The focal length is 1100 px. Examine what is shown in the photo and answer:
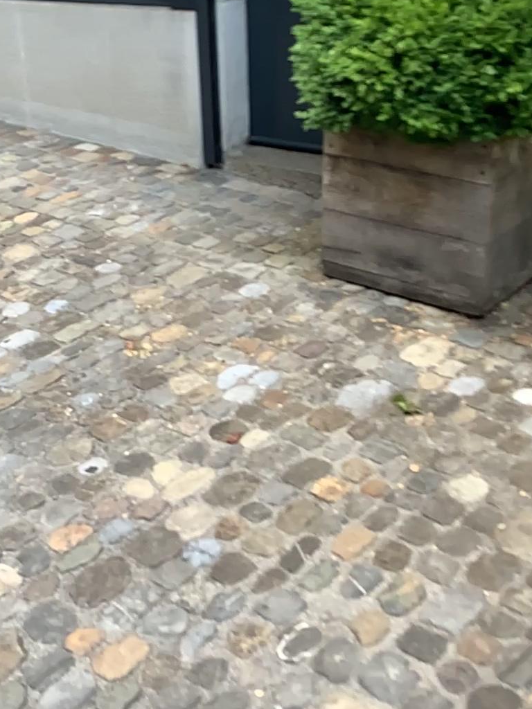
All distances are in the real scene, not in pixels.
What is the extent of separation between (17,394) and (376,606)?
121cm

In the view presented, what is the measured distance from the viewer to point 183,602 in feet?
7.27

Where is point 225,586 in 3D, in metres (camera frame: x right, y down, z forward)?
(-0.08, 0.47, 2.26)

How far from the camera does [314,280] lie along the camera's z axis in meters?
3.58

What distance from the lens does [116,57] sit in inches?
185

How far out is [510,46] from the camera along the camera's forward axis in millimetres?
2948

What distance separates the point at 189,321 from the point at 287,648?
1.40 meters

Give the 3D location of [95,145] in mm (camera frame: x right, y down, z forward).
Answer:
(-765, -942, 4864)

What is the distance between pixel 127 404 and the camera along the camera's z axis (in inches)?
114

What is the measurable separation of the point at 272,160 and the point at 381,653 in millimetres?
2894

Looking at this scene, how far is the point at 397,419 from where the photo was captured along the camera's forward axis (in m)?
2.83

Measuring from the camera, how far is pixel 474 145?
3119mm

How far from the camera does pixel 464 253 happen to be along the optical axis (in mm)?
3269

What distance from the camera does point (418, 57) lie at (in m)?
2.96

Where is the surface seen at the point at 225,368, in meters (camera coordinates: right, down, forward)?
(-0.11, 0.04, 3.06)
